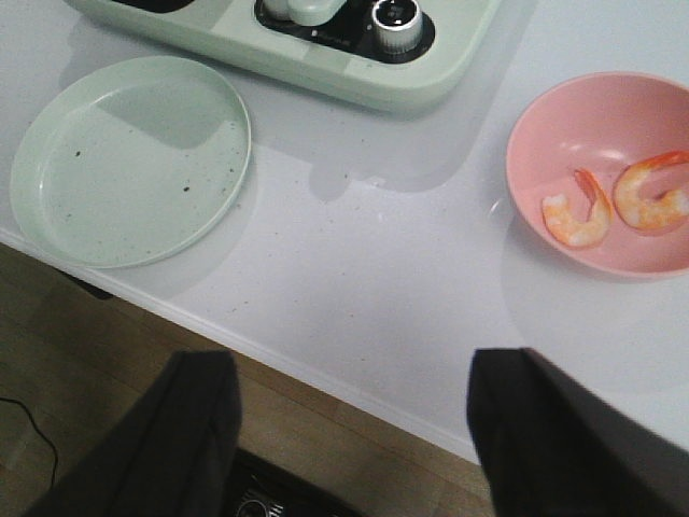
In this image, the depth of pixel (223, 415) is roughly 10 cm.
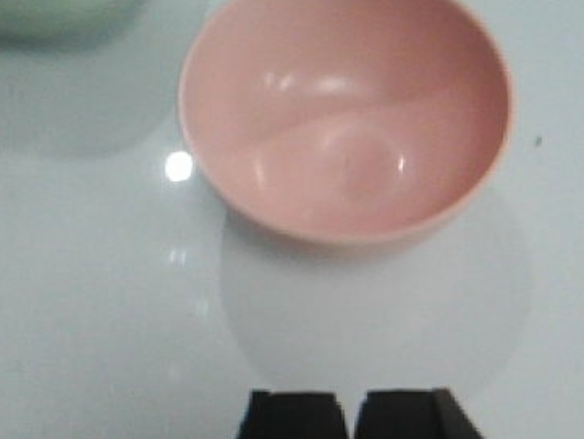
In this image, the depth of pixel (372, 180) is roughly 36 cm.
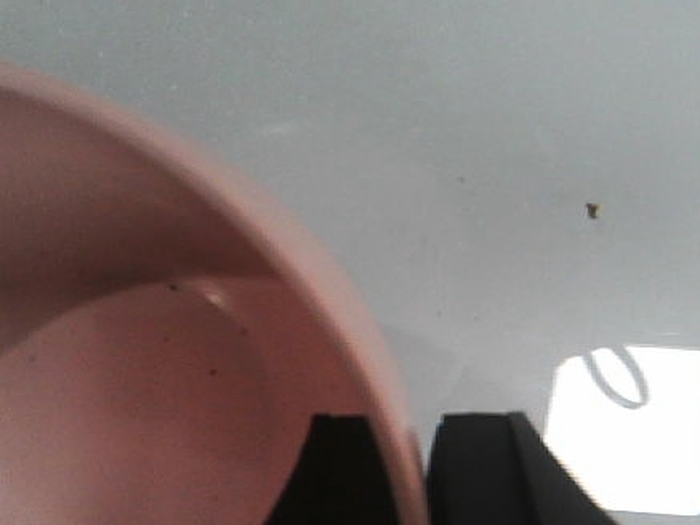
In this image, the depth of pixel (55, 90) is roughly 20 cm.
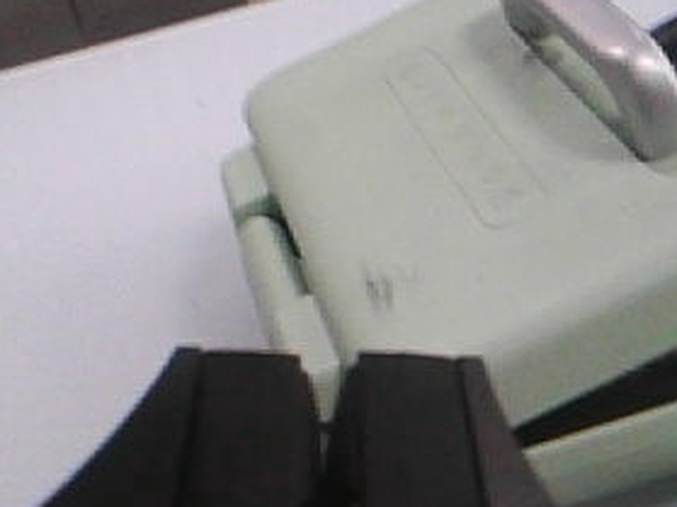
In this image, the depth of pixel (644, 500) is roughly 48 cm.
